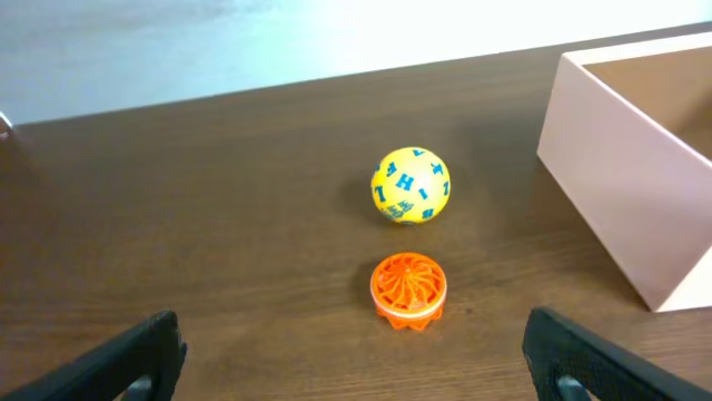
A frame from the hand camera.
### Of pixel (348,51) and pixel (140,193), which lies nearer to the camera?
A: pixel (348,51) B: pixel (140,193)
B

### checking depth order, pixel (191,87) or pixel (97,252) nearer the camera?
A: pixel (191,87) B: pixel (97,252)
B

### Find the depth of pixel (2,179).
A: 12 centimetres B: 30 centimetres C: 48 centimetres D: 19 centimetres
C

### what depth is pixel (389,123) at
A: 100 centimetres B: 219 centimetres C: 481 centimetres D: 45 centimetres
D

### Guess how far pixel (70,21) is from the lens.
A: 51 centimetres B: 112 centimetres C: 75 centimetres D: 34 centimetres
A

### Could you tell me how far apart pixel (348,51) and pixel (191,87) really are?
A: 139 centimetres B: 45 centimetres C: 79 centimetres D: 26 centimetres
D

